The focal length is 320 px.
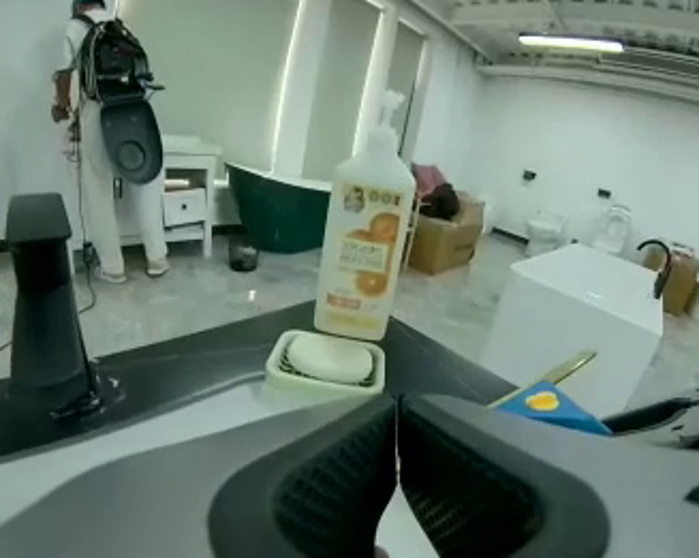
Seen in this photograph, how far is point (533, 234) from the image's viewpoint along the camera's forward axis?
4.066 m

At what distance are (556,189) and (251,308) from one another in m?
4.713

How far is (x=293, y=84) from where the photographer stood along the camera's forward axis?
2865mm

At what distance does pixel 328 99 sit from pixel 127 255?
250.2 centimetres

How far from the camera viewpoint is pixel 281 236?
2.718 meters

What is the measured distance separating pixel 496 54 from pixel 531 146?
1.681 metres

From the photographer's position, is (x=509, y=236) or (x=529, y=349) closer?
(x=529, y=349)

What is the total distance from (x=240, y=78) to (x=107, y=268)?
1969mm

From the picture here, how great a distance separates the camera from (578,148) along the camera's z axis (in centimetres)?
387.9

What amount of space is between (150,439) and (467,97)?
5.715m

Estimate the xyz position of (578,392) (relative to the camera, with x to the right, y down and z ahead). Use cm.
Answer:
(107.3, 58.0, 131.2)

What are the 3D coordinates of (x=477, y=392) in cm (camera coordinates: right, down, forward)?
(14.8, 13.8, 36.0)

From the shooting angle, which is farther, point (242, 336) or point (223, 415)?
point (242, 336)

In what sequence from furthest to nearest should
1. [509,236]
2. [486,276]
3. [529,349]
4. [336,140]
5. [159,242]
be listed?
[509,236]
[336,140]
[486,276]
[159,242]
[529,349]

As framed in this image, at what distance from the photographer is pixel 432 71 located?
3.864 m

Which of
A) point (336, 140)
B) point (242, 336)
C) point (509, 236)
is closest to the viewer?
point (242, 336)

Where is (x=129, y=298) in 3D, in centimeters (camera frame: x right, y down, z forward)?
(-130.9, 14.0, 179.2)

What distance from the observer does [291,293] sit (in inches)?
86.68

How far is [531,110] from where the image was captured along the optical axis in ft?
13.912

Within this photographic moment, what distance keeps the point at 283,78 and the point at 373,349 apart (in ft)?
10.786

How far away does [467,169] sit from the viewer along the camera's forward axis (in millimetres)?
5331

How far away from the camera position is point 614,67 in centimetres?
280.0

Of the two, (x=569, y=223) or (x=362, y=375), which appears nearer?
(x=362, y=375)
